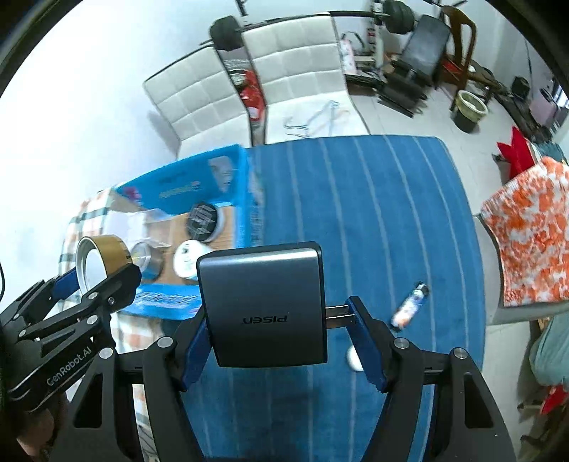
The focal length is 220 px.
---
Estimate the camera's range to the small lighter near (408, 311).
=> About 27.0 cm.
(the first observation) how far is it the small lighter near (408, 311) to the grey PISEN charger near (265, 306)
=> About 27.2 cm.
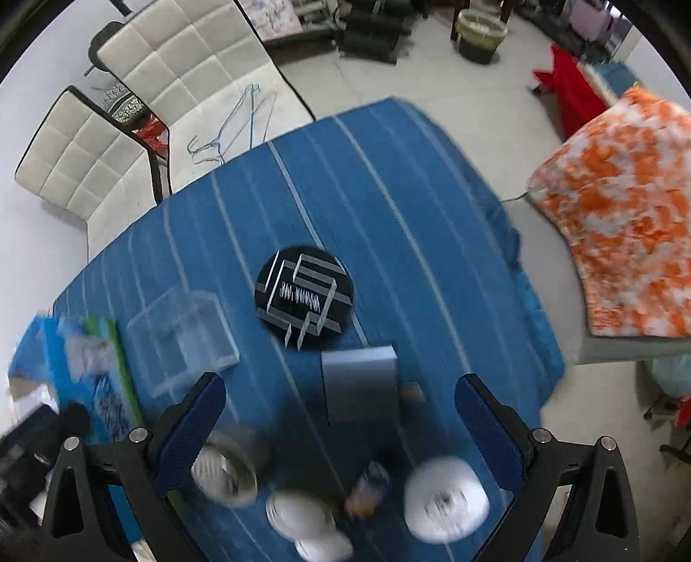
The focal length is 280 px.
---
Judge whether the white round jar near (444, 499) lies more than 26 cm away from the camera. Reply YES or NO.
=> NO.
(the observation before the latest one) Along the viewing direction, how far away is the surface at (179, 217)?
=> About 42.2 cm.
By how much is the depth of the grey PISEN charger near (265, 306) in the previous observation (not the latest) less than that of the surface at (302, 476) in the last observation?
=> 10.6 cm.
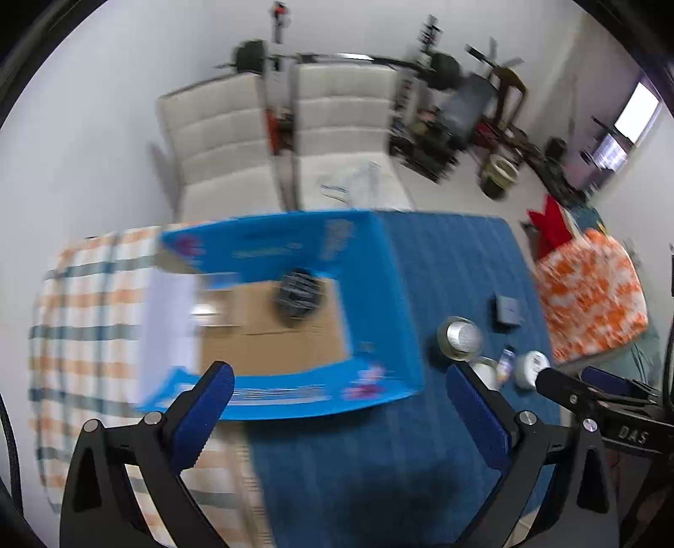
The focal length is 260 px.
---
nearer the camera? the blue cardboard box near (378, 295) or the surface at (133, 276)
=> The blue cardboard box near (378, 295).
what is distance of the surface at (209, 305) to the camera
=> About 37.9 cm.
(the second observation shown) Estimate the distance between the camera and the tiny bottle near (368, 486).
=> About 18.0 cm.
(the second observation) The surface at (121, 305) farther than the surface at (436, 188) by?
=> About 3.3 cm.
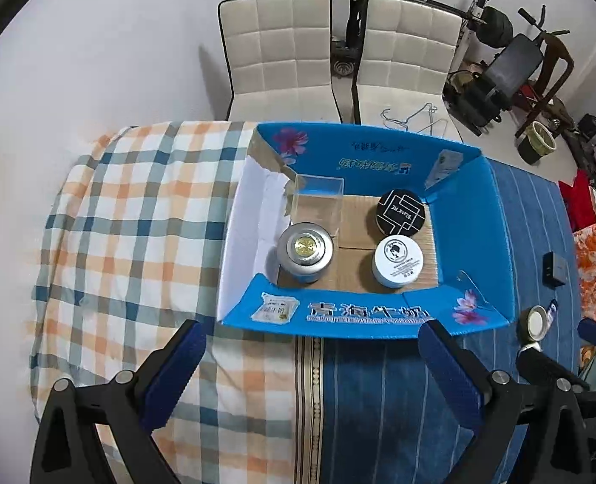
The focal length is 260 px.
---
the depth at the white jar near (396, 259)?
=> About 31.7 cm.
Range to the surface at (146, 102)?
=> About 60.1 cm.
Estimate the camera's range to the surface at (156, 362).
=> About 7.4 cm.
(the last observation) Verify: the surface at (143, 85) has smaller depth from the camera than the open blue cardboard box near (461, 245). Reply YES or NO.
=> NO.
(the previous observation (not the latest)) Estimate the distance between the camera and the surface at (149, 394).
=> About 24.5 cm.
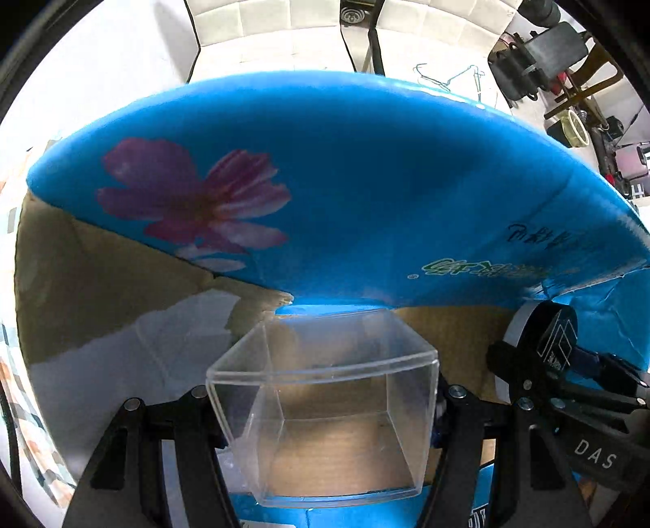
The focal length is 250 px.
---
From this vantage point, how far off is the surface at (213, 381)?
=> About 6.8 cm.
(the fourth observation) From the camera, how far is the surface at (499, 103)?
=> About 109.8 cm.
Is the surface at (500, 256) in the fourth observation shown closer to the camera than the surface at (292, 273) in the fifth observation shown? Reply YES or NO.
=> NO.
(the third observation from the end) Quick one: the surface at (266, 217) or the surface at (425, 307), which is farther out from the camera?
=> The surface at (425, 307).
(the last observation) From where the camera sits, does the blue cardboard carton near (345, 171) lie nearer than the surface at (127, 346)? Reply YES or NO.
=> YES.
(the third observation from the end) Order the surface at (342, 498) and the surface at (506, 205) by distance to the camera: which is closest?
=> The surface at (342, 498).
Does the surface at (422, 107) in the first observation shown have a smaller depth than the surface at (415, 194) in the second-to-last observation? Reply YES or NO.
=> NO.
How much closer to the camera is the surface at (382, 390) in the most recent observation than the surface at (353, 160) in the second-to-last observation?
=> 20.0 cm.
